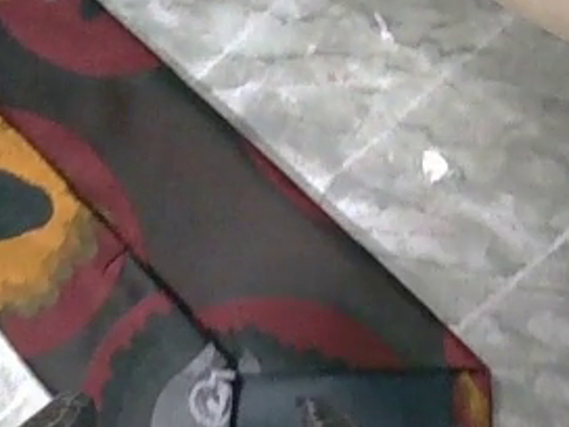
Checking: how far is the surface at [557, 178] from my camera right now? (Unit: inches) I'd say 7.2 in.
How far are the surface at [436, 101] and the surface at [557, 178] from each other? (Unit: inches) It comes to 1.1 in.
Give an estimate of the distance between the surface at [49, 195] and the surface at [415, 277]. (Unit: inches) Looks like 3.2 in.
